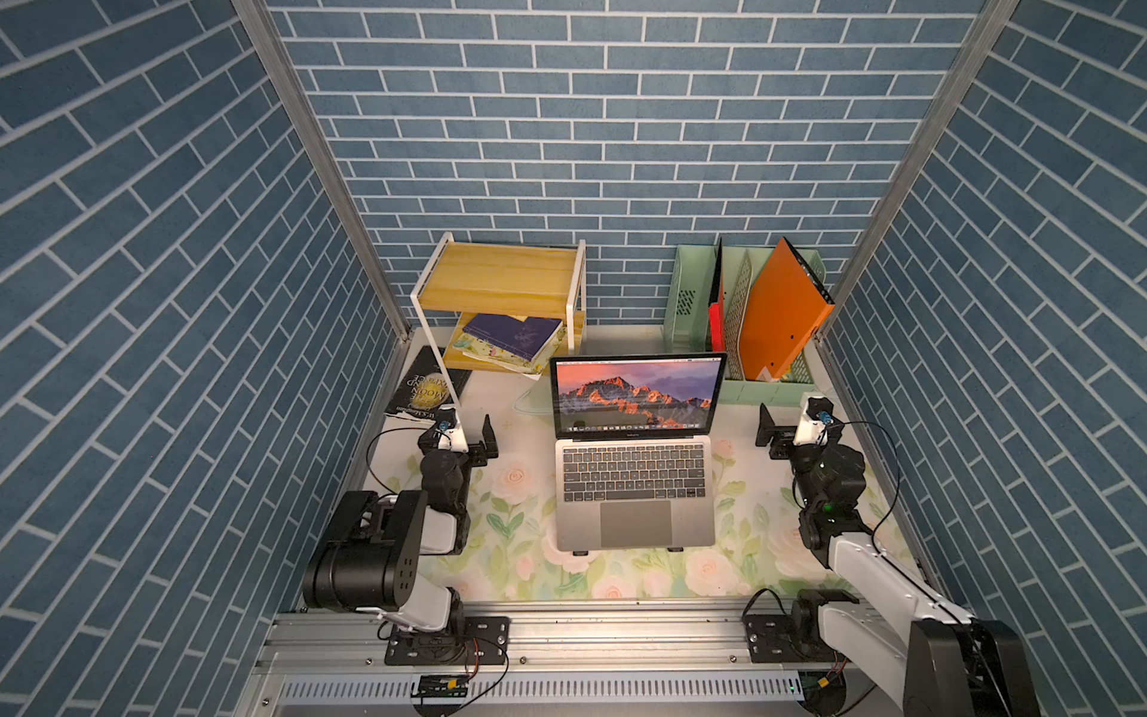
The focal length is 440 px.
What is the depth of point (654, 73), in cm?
78.5
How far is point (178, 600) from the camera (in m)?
0.593
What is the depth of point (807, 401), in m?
0.713
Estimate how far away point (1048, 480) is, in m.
0.648
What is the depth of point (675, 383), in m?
0.773
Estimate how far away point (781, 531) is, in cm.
88.6
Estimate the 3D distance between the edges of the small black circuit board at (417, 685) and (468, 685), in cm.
8.2
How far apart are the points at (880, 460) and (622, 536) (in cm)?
65.5
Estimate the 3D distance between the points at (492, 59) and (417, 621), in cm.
89.0
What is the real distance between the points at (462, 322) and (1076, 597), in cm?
113.9
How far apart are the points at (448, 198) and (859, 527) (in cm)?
98.9
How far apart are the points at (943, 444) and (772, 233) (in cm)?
56.3
